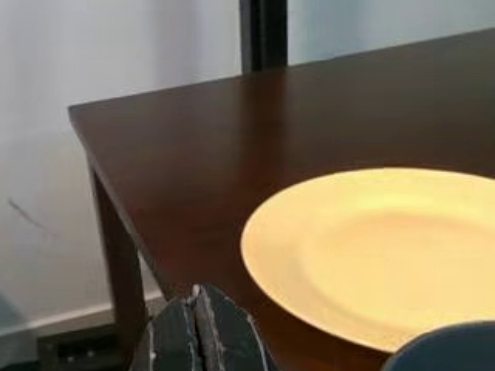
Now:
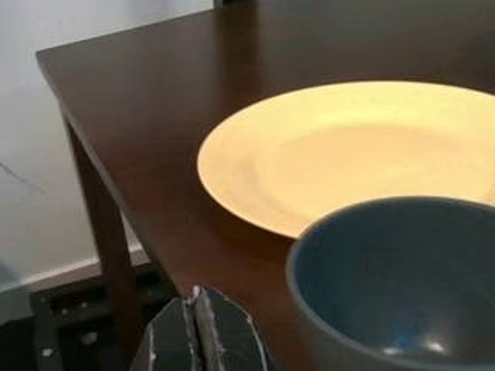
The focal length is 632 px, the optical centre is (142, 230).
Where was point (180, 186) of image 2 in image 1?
[220, 267]
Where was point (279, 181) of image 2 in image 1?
[323, 270]
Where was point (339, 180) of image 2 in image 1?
[385, 273]
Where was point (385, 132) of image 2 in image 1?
[430, 223]
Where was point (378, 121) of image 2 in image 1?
[422, 211]
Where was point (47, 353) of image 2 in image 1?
out of view
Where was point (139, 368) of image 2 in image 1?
on the gripper
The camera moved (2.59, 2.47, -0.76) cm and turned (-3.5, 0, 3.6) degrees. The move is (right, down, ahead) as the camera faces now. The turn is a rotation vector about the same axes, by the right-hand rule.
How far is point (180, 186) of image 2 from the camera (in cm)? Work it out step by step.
Same point in image 1: (220, 267)
Lens distortion: small
Corrected for the turn = (220, 267) rotated by (3.5, 0, -3.6) degrees = (221, 223)
Disparity in x = 221 - 180 = 41 px
Pixels from centre = 221 - 142 = 79 px
Depth = (focal length · move right - pixels from centre · move ahead) / disparity = (632 · 2.59 - 79 · (-0.76)) / 41 = (1636.88 - (-60.04)) / 41 = 1696.92 / 41 = 41.4 cm
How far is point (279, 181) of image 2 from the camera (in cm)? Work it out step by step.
Same point in image 1: (323, 270)
Lens distortion: small
Corrected for the turn = (323, 270) rotated by (3.5, 0, -3.6) degrees = (324, 220)
Disparity in x = 324 - 279 = 45 px
Pixels from centre = 324 - 142 = 182 px
Depth = (focal length · move right - pixels from centre · move ahead) / disparity = (632 · 2.59 - 182 · (-0.76)) / 45 = (1636.88 - (-138.32)) / 45 = 1775.2 / 45 = 39.4 cm
